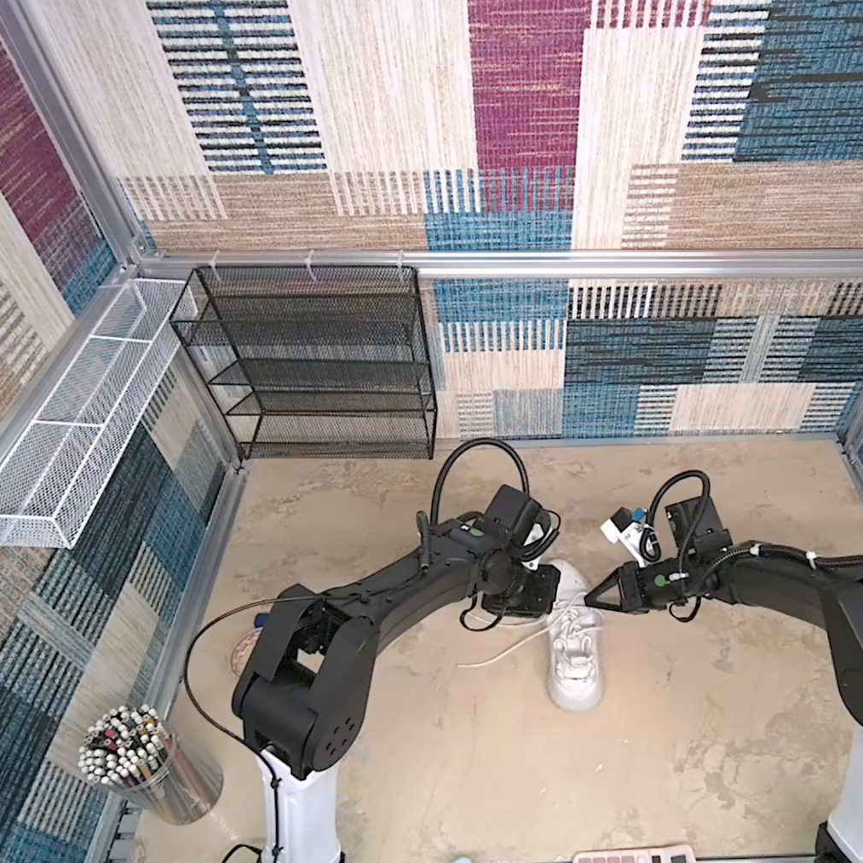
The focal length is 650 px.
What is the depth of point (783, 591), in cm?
65.2
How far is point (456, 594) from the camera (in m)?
0.664
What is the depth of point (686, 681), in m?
0.927
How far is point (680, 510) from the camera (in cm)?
83.9
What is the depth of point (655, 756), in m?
0.862
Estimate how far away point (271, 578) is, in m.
1.046
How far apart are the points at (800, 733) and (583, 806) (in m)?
0.314
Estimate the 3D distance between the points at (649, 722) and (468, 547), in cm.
41.0
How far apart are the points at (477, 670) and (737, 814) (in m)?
0.389
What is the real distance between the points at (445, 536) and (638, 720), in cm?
41.4
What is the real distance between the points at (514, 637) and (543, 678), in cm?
8.0
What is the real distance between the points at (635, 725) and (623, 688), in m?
0.054
